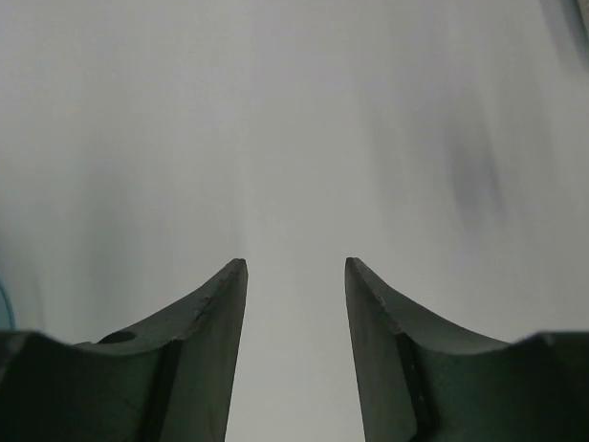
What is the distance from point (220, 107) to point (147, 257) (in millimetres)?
151

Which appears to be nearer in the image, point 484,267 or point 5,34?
point 5,34

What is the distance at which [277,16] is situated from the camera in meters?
0.38

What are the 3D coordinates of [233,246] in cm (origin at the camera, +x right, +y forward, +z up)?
(-5.4, 33.4, -2.2)

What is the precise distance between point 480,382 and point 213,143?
32.4cm

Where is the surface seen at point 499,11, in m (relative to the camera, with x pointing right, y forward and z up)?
(0.267, 0.481, 0.274)

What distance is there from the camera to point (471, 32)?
0.46 metres

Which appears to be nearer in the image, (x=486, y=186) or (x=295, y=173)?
(x=295, y=173)

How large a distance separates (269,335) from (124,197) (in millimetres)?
172

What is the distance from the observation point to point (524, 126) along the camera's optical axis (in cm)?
45.7

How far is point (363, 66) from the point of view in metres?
0.40

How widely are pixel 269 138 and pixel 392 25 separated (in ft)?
0.69

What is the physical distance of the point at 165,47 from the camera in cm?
34.4

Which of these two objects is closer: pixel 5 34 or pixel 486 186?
pixel 5 34

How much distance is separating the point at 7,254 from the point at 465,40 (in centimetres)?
51.9

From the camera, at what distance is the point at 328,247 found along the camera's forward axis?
35.9 cm

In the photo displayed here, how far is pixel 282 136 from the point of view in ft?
1.18

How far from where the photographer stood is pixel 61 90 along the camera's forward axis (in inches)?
12.37

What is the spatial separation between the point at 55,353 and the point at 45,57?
0.36 metres

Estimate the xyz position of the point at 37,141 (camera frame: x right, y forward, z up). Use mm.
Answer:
(-208, 303, 65)

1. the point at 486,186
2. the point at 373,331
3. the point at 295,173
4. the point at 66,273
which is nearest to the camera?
the point at 373,331

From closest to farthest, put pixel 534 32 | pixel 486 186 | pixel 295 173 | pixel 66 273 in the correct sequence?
pixel 66 273 < pixel 295 173 < pixel 486 186 < pixel 534 32

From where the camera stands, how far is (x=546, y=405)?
0.04 metres
